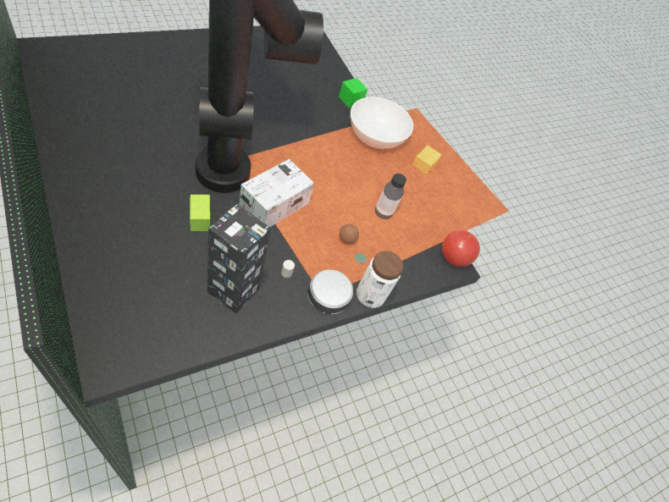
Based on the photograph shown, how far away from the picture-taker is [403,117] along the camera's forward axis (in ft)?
4.146

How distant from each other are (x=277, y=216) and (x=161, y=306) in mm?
291

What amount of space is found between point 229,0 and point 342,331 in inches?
49.94

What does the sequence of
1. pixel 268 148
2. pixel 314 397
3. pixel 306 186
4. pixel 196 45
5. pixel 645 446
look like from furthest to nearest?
pixel 645 446 → pixel 314 397 → pixel 196 45 → pixel 268 148 → pixel 306 186

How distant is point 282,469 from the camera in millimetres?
1489

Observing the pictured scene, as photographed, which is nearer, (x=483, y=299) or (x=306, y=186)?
(x=306, y=186)

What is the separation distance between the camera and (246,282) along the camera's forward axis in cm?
85.1

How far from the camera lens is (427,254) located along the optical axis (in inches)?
42.90

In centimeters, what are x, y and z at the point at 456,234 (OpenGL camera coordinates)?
(25.9, 3.6, -105.0)

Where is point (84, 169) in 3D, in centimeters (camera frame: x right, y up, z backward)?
(-51.3, 16.7, -101.6)

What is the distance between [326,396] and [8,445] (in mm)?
917

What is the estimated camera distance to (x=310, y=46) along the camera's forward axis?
2.917 ft

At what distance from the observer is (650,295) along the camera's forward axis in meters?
2.220

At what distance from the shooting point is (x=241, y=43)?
0.783 m

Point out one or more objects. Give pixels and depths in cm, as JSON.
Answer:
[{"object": "block", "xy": [427, 159], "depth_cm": 121.3}, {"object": "cap", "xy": [287, 268], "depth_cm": 95.5}, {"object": "bottle", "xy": [390, 196], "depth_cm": 105.6}, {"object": "ball", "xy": [349, 234], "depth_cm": 102.4}]

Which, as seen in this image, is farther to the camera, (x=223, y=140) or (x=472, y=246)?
(x=472, y=246)

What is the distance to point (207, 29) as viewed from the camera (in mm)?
1360

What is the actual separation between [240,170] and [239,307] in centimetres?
31.7
